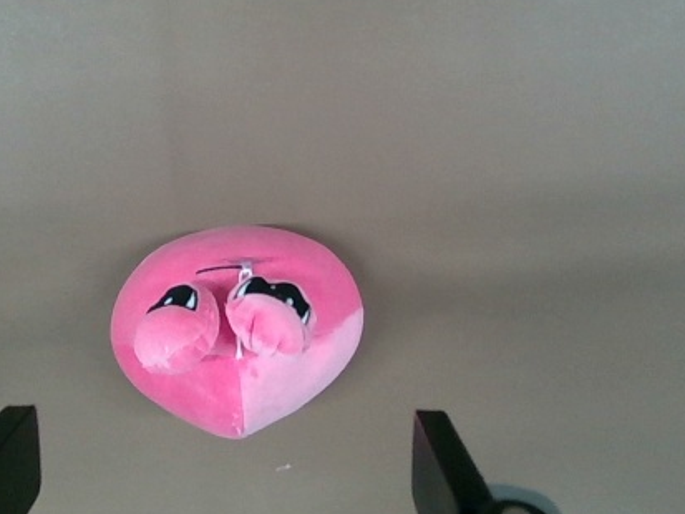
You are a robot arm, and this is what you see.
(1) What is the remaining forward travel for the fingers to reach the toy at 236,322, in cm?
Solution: Roughly 21.7cm
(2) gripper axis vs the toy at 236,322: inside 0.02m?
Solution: Nope
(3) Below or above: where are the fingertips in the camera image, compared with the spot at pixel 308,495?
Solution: Above
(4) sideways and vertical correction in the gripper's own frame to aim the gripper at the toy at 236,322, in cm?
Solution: 1.1cm to the left, 4.3cm down
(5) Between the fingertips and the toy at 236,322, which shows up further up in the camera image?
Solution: The toy at 236,322
